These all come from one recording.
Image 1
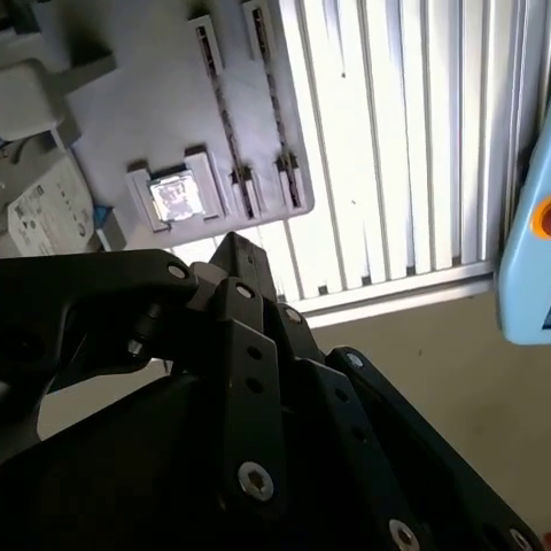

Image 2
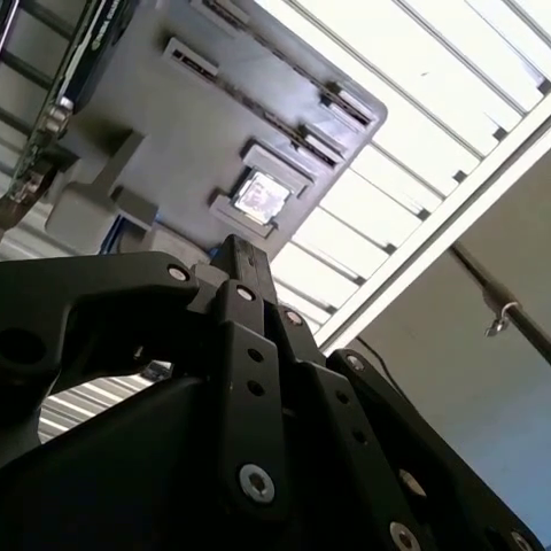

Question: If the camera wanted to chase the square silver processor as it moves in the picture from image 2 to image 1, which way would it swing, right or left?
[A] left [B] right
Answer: [A]

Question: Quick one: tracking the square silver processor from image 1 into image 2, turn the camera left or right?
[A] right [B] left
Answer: [A]

